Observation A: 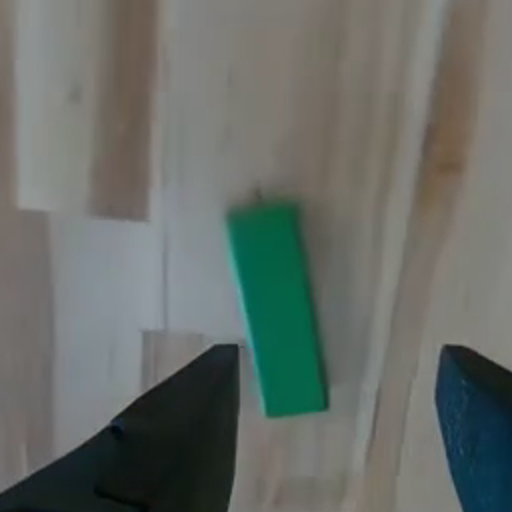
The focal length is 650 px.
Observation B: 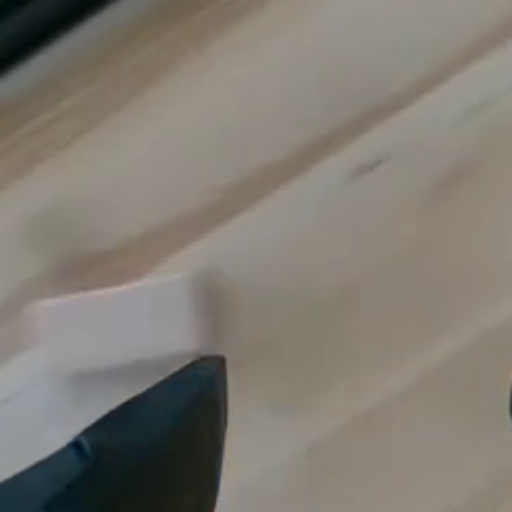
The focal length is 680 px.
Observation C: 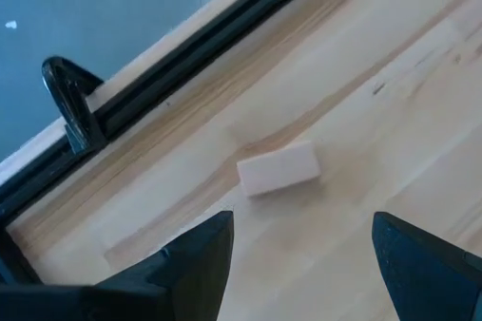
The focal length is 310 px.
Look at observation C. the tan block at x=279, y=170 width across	30 mm
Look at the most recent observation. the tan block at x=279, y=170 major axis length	62 mm
